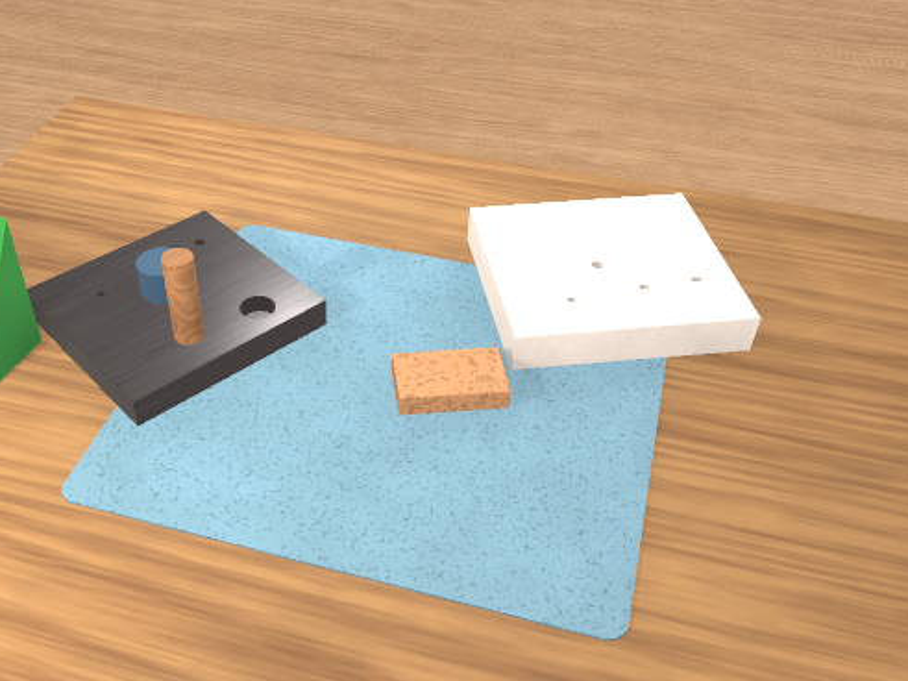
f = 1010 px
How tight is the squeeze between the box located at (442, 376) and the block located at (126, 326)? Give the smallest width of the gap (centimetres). 6.4
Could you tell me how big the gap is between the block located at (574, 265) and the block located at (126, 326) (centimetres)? 11.4
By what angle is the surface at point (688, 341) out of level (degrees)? 90
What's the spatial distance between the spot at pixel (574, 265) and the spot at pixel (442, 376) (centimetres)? 13.7
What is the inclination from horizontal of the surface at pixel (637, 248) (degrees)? 0
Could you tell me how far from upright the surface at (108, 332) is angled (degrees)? 90
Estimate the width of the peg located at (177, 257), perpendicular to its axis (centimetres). 1.9
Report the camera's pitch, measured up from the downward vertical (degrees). 49
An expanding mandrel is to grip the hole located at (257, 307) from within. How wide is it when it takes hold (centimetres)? 2.4
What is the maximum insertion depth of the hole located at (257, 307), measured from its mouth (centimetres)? 1.3
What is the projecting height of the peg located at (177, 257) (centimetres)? 6.1
